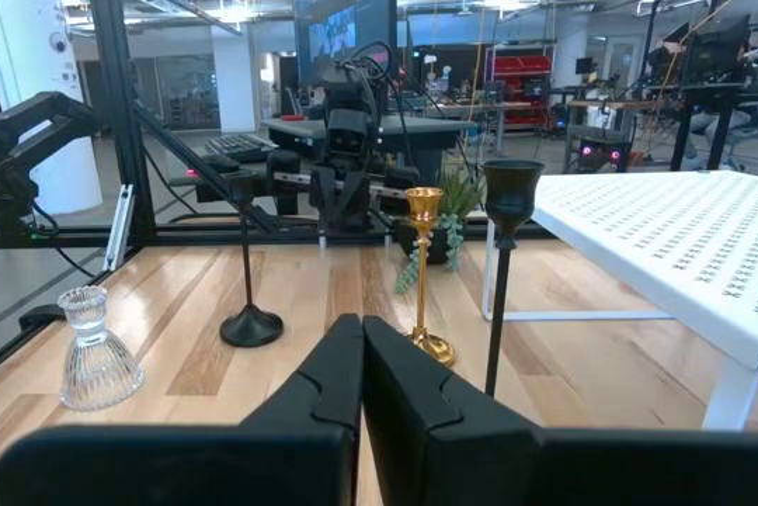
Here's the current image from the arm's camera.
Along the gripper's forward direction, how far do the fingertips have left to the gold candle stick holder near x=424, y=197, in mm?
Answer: approximately 271 mm
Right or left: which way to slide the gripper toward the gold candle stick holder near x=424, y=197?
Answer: right
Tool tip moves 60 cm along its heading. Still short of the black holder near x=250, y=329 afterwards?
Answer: no
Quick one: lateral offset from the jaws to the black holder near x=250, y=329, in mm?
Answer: left by 83 mm
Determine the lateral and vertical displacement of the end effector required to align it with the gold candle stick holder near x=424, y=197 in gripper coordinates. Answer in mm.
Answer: right by 74 mm; down by 31 mm
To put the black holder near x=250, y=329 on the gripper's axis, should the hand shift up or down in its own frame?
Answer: down
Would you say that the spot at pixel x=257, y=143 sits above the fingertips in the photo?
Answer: yes
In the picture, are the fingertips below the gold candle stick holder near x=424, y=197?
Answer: yes
